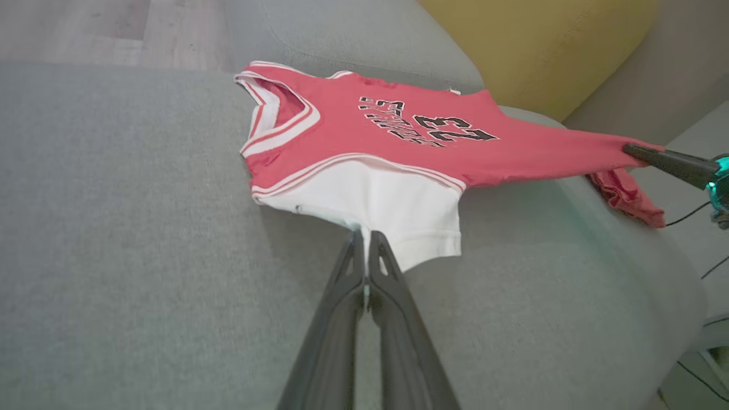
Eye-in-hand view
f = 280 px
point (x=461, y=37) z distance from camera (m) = 0.809
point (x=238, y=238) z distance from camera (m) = 0.193
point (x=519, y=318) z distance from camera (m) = 0.241
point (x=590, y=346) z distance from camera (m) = 0.259
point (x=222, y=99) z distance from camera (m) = 0.280
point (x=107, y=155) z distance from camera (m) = 0.199
